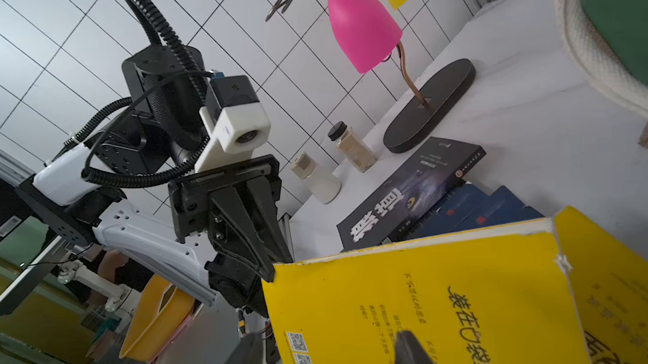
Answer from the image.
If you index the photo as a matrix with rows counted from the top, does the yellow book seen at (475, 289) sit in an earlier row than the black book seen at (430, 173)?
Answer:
no
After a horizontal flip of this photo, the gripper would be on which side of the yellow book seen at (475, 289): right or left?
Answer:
right
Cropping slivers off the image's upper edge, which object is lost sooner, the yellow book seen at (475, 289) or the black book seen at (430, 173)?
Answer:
the black book
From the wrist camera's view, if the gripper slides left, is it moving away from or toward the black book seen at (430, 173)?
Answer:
away from
